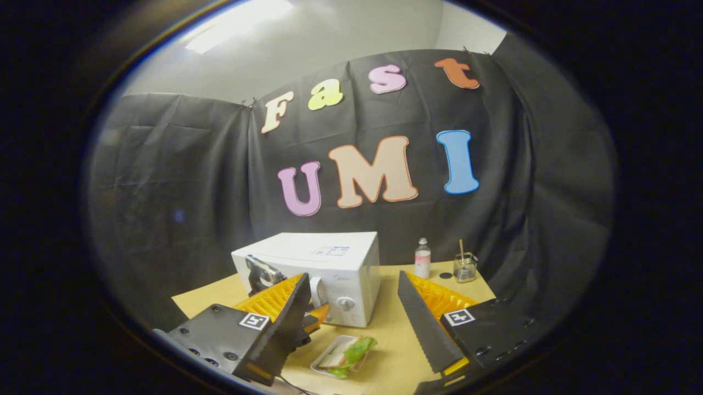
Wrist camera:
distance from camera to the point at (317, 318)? 11in.
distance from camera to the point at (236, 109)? 36in.
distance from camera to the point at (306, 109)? 33in.
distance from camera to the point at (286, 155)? 36in.
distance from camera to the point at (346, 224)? 32in.
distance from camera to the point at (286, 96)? 35in.
